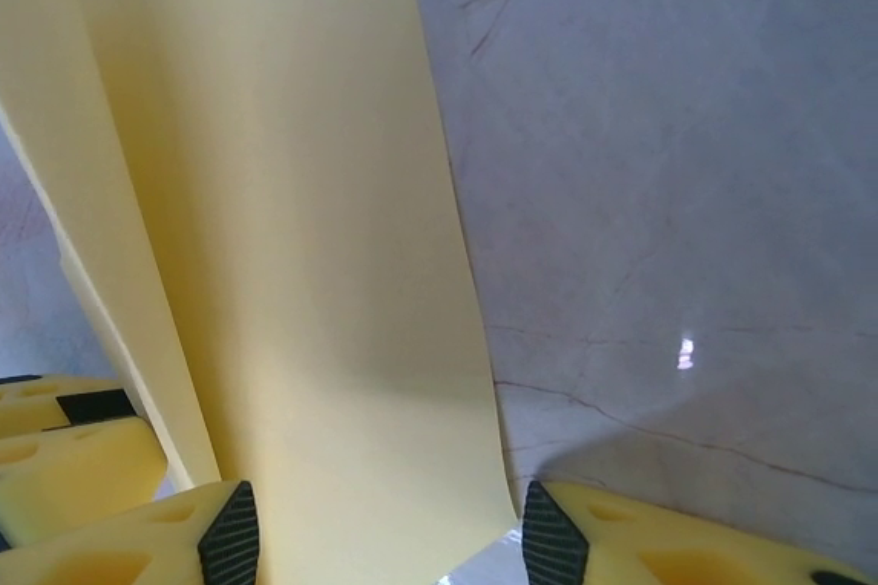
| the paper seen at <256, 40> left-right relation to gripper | Left |
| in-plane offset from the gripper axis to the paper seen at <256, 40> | Left: 2.0cm, up: 6.6cm |
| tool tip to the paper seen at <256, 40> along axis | 2.7cm |
